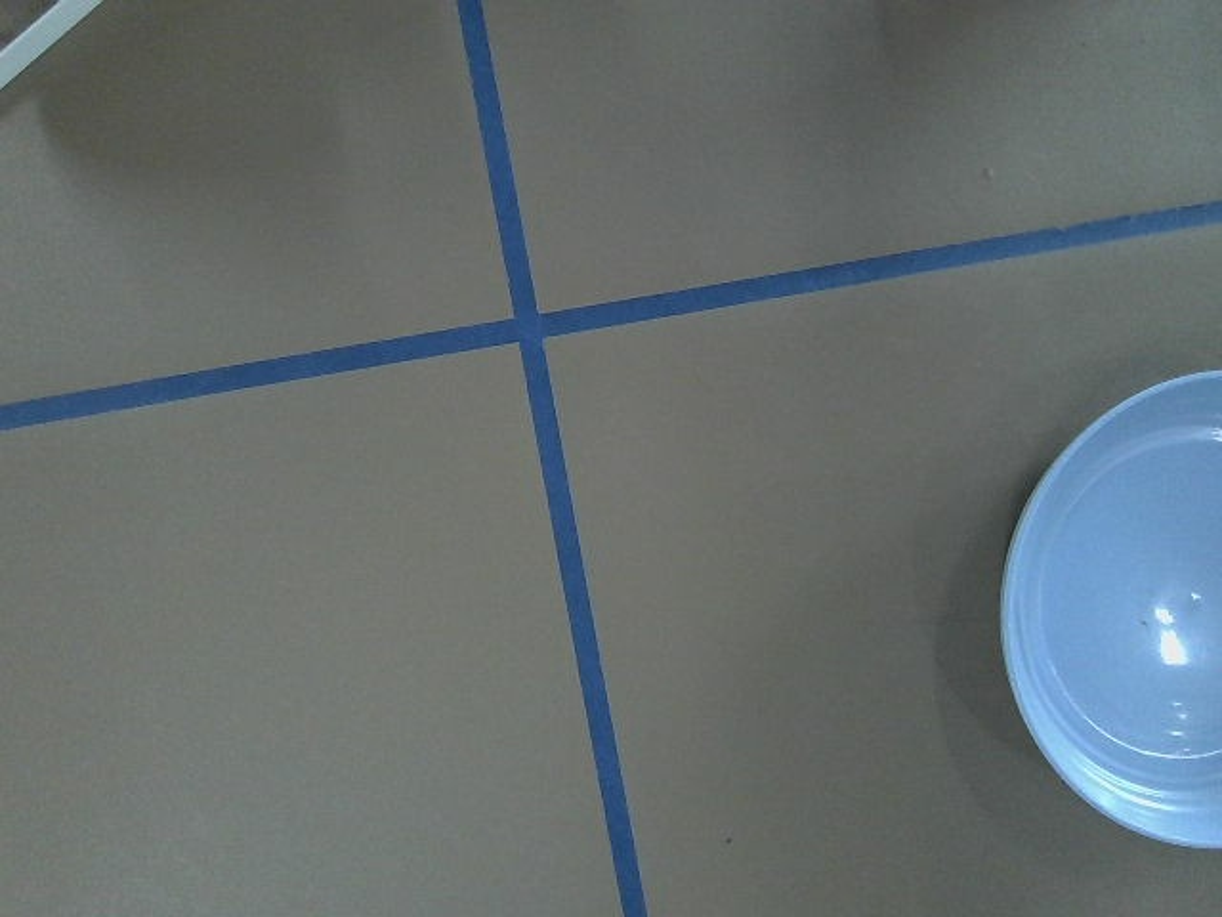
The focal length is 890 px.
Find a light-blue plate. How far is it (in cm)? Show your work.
Location: (1127, 612)
Opposite edges: (1111, 409), (1111, 818)
Size in pixels = 818 - 409 = 409 px
True size ~ 17.2 cm
Distance = focal length * true size / size in pixels = 890 * 17.2 / 409 = 37.4 cm
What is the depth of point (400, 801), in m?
0.367
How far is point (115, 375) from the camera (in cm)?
35.3
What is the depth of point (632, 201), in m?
0.368
